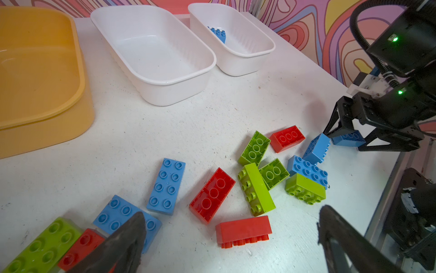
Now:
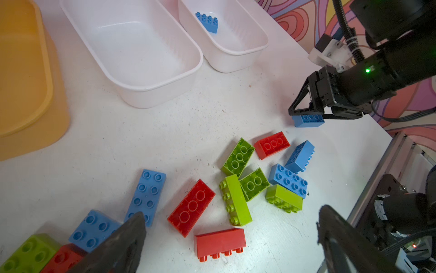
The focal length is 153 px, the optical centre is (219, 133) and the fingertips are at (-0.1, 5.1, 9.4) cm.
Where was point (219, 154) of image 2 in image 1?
[235, 147]
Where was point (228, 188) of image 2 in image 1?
[248, 176]
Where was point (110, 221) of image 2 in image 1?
[133, 207]
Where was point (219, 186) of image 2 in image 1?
[238, 177]
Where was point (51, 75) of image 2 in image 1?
[84, 71]
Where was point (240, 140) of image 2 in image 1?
[255, 133]
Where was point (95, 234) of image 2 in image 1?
[118, 217]
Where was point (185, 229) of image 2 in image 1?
[207, 215]
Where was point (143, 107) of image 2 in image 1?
[161, 105]
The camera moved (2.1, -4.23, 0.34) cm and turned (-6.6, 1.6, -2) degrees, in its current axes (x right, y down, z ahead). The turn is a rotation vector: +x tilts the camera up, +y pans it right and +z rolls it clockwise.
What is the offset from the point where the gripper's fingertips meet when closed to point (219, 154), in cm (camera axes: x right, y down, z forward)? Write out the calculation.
Match in image 1: (235, 147)
Lens distortion: small
Without the rotation = (235, 147) rotated by (6.6, -1.6, 2) degrees = (230, 130)
Disparity in y = 130 - 154 = -24 px
Pixels from centre = 130 - 133 = -3 px
Depth = (focal length × move down - pixels from centre × move ahead) / disparity = (153 × (-4.23) - (-3) × 0.34) / (-24) = (-647.19 - (-1.02)) / (-24) = -646.17 / (-24) = 26.9 cm
Right of the camera ≈ 0.1 cm
Down from the camera ≈ 3.3 cm
From the fingertips = (right, down, depth) - fingertips = (0.1, 3.3, 26.9) - (-0.1, 5.1, 9.4) = (0.2, -1.8, 17.5) cm
Between the fingers? no
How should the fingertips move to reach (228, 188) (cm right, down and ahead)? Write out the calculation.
Match in image 1: (248, 176)
Lens distortion: small
Without the rotation = (248, 176) rotated by (6.6, -1.6, 2) degrees = (242, 158)
Disparity in y = 158 - 188 = -30 px
Pixels from centre = 158 - 133 = 25 px
Depth = (focal length × move down - pixels from centre × move ahead) / disparity = (153 × (-4.23) - 25 × 0.34) / (-30) = (-647.19 - 8.5) / (-30) = -655.69 / (-30) = 21.9 cm
Right of the camera ≈ 1.3 cm
Down from the camera ≈ 7.3 cm
From the fingertips = (right, down, depth) - fingertips = (1.3, 7.3, 21.9) - (-0.1, 5.1, 9.4) = (1.4, 2.2, 12.5) cm
Between the fingers? no
